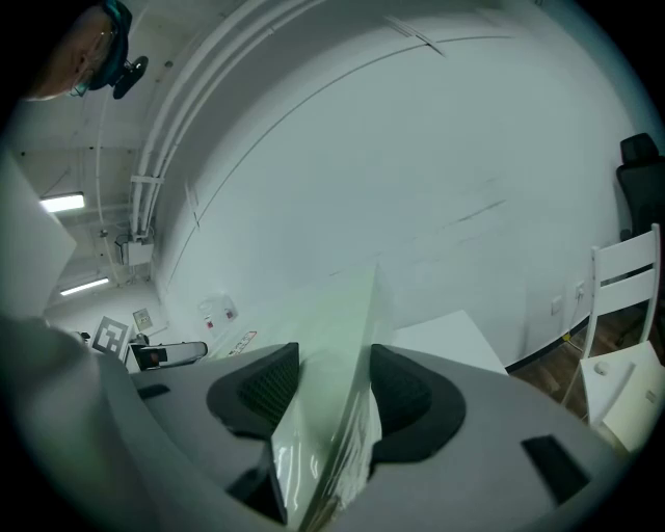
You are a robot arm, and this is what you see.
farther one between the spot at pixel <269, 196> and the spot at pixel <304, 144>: spot at pixel <269, 196>
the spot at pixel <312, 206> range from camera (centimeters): 87
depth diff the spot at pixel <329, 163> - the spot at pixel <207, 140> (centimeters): -37
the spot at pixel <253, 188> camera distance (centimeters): 101
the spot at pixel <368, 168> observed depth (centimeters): 72
